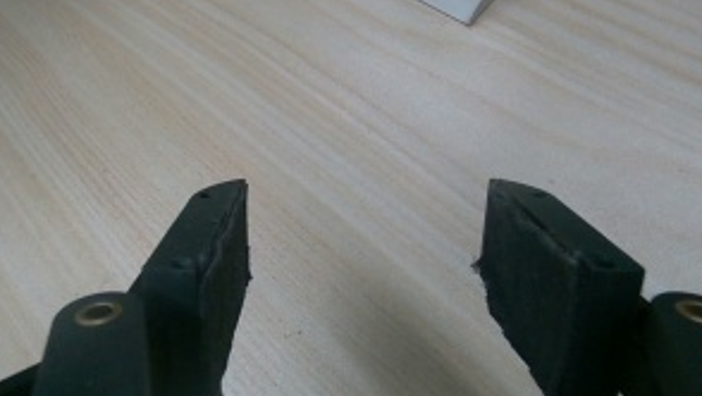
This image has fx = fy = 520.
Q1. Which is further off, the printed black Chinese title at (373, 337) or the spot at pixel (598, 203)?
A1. I don't see the printed black Chinese title anywhere in the frame.

Q2. Find a desk and give the pixel.
A2. (56, 77)

